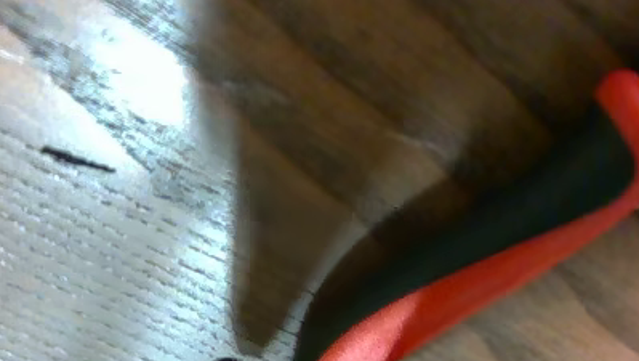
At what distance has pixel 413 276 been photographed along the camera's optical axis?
0.257 ft

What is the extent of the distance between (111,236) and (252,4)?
44 millimetres

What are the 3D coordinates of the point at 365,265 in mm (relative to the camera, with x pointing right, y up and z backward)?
(7, -14, -84)

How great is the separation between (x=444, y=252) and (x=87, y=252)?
5.7cm

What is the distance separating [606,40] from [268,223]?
0.166ft

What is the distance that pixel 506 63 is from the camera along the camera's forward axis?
0.211ft

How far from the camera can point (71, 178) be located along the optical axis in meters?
0.076

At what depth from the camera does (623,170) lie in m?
0.066

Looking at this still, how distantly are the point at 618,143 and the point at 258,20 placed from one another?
4.7 centimetres

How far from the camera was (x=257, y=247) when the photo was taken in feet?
0.270

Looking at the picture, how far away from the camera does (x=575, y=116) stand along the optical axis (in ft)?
0.223

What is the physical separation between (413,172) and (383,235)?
0.47 inches

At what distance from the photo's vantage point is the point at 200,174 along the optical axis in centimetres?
7.5

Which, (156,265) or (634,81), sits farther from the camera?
(156,265)

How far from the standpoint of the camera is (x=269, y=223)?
80mm

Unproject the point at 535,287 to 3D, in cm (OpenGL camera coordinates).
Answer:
(3.5, -1.8, -8.5)

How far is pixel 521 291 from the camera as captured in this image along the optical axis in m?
0.085

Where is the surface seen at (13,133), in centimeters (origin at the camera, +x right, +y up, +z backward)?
(-4.3, 0.7, -7.2)

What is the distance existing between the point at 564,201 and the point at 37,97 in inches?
2.82

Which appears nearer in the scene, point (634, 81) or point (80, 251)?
point (634, 81)
